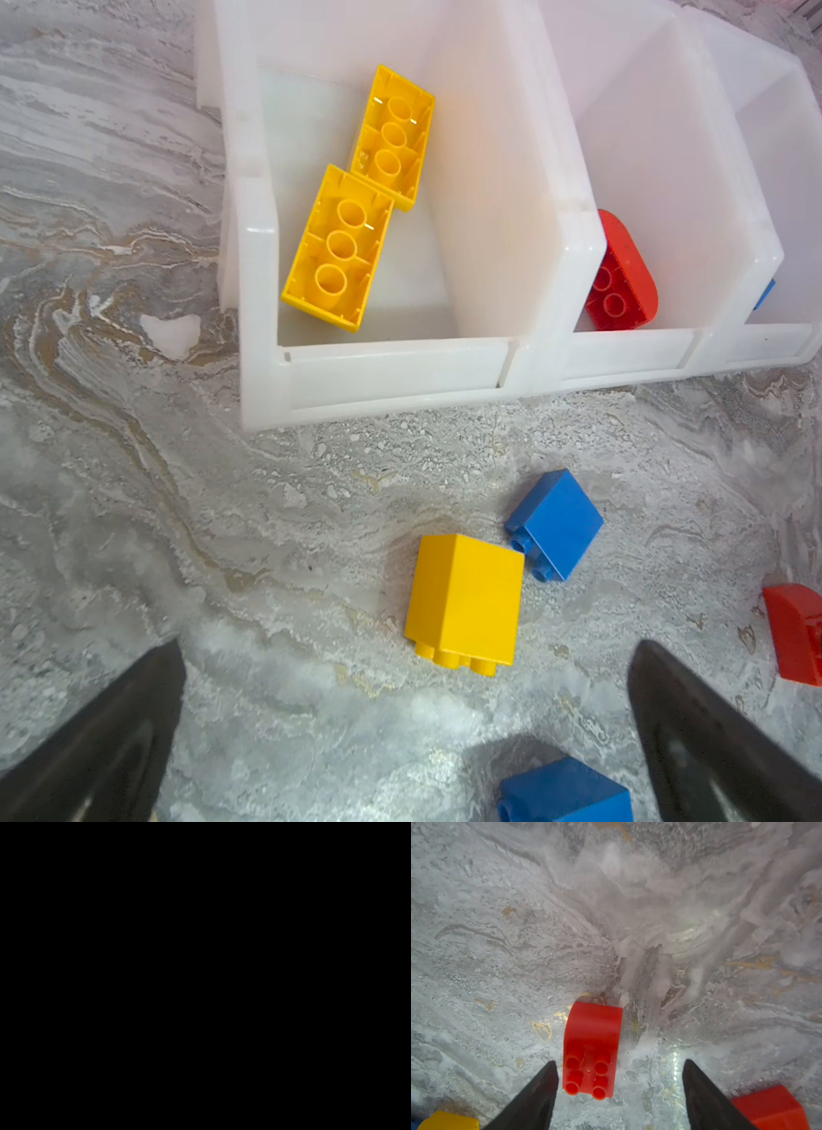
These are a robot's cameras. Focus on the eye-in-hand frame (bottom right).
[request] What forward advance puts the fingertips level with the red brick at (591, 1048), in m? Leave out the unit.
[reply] 0.009
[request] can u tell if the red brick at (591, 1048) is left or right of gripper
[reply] left
